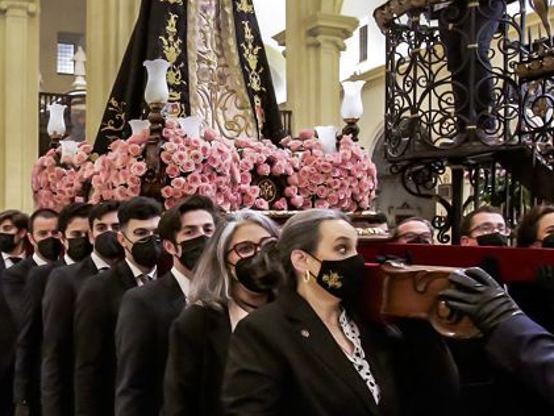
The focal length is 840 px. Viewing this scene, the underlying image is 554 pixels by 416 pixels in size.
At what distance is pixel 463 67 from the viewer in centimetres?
624

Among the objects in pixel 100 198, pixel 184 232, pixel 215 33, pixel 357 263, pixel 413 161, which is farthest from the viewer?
pixel 413 161

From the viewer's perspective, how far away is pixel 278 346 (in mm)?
2090

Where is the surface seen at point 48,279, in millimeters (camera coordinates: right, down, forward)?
(-1083, 339, 3886)

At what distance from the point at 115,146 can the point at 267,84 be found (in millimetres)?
1464

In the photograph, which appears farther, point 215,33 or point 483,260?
point 215,33

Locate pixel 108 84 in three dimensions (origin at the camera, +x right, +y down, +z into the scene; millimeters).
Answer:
(-1643, -1200, 8075)

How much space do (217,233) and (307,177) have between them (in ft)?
7.69

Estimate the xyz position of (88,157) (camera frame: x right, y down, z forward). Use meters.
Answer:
(-1.16, -0.31, 5.08)

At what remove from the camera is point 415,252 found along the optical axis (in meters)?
2.27

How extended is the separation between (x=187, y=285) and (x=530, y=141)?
3.68 m

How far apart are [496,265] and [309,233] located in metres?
0.52

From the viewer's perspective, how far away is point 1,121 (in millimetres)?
16095

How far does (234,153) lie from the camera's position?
14.6 ft

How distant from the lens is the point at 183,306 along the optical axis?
2.98 m

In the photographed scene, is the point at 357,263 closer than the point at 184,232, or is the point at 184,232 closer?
the point at 357,263

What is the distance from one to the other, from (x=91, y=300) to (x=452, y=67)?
396 cm

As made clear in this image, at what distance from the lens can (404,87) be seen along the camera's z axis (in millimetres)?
6784

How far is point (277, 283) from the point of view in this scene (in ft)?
7.69

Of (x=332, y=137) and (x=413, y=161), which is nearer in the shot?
(x=332, y=137)

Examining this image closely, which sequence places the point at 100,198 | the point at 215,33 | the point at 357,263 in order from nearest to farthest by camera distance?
the point at 357,263
the point at 100,198
the point at 215,33

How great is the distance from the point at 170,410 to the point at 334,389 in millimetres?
623

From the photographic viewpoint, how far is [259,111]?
5.48 meters
